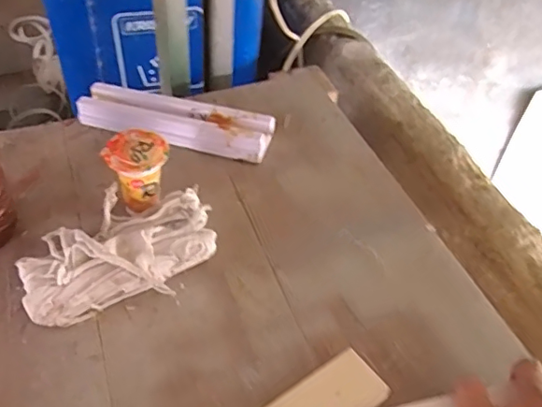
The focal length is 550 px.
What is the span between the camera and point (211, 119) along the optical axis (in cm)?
76.6

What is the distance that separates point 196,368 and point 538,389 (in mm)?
296

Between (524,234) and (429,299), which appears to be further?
(524,234)

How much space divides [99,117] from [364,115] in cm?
67.6

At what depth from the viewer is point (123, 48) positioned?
1223mm

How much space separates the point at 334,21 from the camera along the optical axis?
1422mm

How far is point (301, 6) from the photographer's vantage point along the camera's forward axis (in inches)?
60.91

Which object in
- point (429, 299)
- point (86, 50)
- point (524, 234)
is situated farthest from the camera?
point (86, 50)

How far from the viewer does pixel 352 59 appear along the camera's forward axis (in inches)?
54.10

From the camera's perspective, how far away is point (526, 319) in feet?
3.042

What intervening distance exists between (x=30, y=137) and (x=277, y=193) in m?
0.370

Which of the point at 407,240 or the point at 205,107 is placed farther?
the point at 205,107

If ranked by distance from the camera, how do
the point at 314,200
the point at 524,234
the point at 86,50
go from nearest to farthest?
the point at 314,200, the point at 524,234, the point at 86,50

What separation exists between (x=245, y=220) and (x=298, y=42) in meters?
0.810

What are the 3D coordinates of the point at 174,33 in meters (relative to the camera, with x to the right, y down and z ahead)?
(-0.142, -0.250, 0.795)

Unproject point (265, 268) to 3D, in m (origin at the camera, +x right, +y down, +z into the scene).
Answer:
(-0.006, 0.073, 0.627)

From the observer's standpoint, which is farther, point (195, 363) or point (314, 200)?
point (314, 200)

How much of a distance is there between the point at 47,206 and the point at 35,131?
0.527 ft

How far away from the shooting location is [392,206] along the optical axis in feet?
2.319

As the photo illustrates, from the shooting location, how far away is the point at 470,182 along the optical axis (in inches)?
41.66

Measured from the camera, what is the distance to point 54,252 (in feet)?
1.907

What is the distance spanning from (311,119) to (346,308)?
0.324 meters

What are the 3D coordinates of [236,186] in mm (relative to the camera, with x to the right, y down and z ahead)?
(-44, -22, 706)
